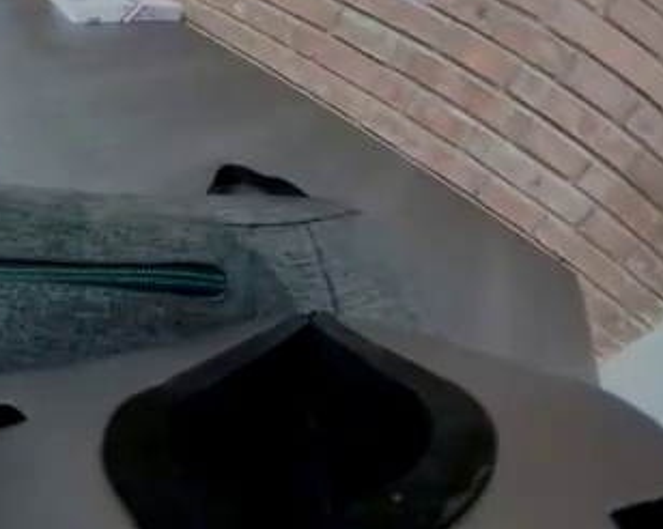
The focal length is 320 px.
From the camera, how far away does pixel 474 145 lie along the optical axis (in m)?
0.479

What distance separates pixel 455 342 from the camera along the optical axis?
318mm

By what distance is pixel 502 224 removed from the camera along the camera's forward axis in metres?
0.515

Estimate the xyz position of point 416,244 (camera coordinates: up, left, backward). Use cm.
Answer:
(2.2, -10.2, -39.5)

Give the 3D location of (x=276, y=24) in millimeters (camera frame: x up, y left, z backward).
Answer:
(431, 100, -479)

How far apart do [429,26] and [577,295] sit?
0.492 m

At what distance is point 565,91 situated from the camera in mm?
375

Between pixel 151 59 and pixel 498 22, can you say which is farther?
pixel 151 59

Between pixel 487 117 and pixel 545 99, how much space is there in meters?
0.093

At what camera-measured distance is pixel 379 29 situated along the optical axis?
42.2 centimetres

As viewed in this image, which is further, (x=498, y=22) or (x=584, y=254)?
(x=584, y=254)

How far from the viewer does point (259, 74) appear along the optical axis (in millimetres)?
515

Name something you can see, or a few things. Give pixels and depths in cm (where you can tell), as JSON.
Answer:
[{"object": "brick wall", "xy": [485, 11], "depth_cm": 35.0}, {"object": "closed teal pocket zipper", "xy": [29, 274]}]

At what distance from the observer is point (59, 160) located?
0.789ft

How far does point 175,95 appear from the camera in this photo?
37.1 centimetres

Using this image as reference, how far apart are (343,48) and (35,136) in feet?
1.533

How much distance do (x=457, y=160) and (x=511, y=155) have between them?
0.287ft

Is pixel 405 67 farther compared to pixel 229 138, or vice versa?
pixel 405 67
